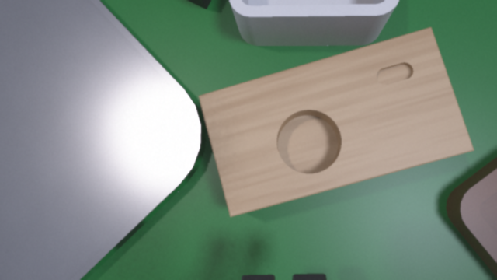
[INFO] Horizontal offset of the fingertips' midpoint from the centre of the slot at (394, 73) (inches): 3.6
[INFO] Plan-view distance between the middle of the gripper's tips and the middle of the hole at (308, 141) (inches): 2.0
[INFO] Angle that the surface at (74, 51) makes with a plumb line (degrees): 90
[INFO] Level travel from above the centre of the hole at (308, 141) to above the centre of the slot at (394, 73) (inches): 1.8
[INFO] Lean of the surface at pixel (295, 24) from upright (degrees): 0
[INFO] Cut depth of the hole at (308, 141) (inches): 0.6
